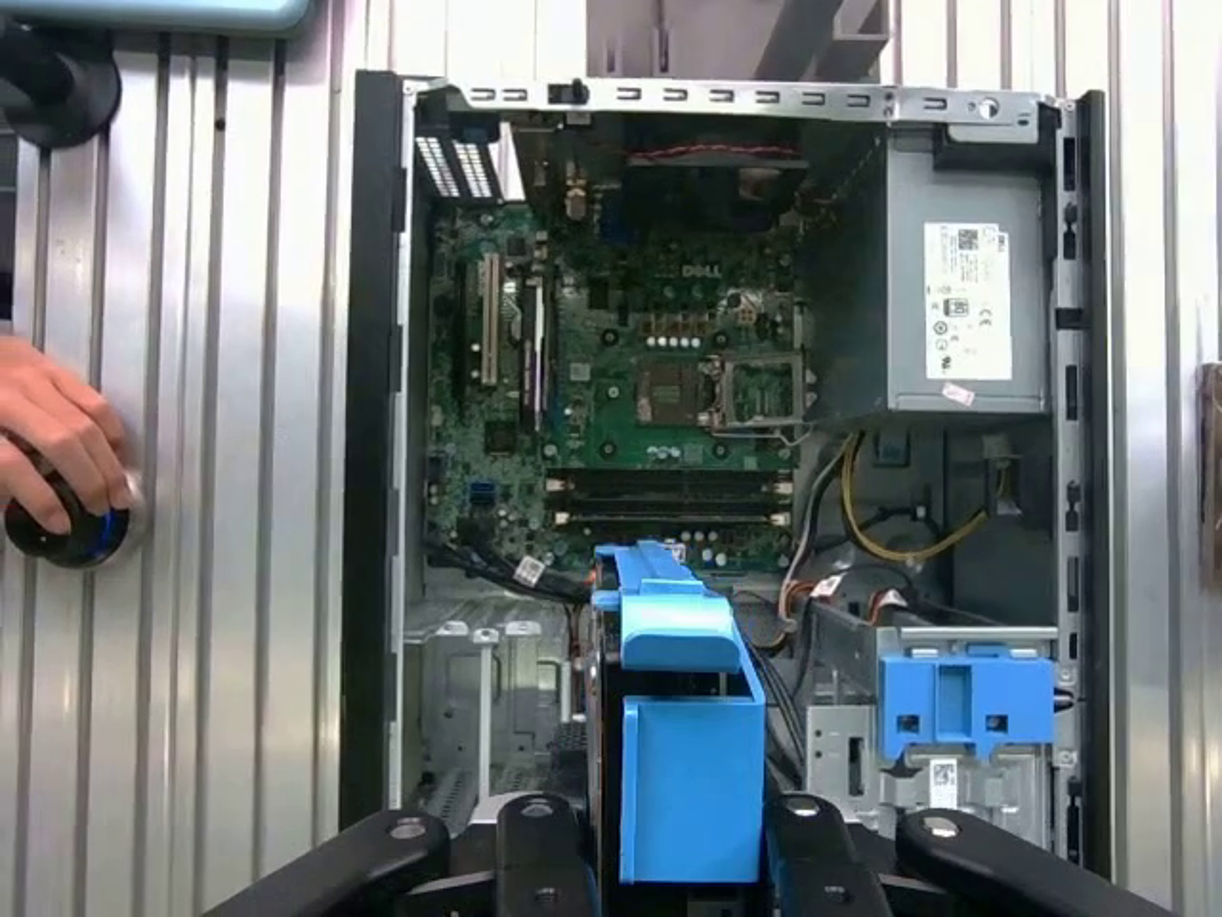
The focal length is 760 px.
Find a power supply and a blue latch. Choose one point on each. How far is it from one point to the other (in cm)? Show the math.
Power supply: at (965, 287), depth ≈ 37.1 cm
Blue latch: at (965, 700), depth ≈ 35.6 cm
Offset in the image plane ≈ 19.9 cm
Depth offset = 37.1 − 35.6 = 1.5 cm
Distance = √(offset in the image plane² + depth offset²) = √(19.9² + 1.5²) = 20.0 cm
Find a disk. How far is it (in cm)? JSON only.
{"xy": [682, 734], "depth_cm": 10.9}
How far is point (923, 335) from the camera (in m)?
0.370
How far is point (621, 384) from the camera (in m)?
0.507
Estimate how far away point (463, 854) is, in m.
0.109
